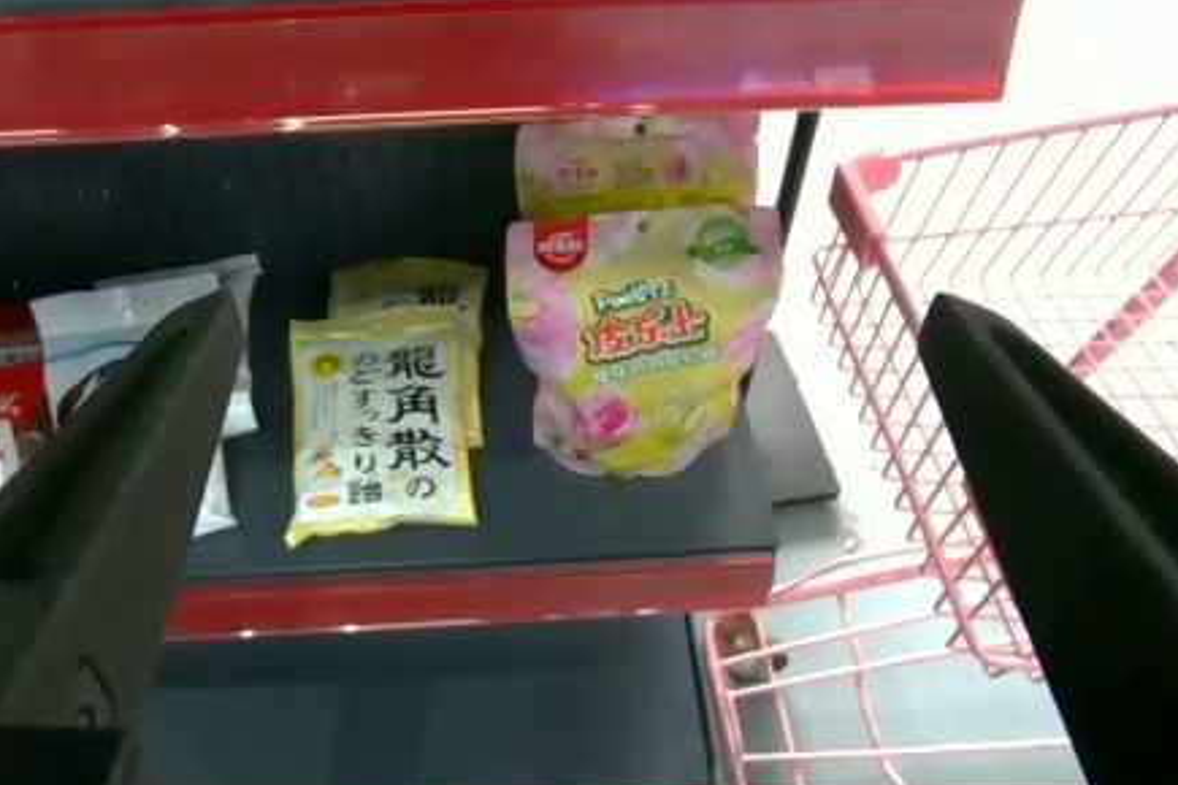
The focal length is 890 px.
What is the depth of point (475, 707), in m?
0.922
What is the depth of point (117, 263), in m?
0.762
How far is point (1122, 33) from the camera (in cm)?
194.5
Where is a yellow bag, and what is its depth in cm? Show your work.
Location: (377, 364)
Edges: (293, 429), (458, 420)
Size in pixels = √((458 − 293)² + (429 − 420)²) = 165 px
Real size ≈ 12.0 cm
Distance from the camera = focal length × real size ÷ size in pixels = 890 × 12.0 ÷ 165 = 64.7 cm
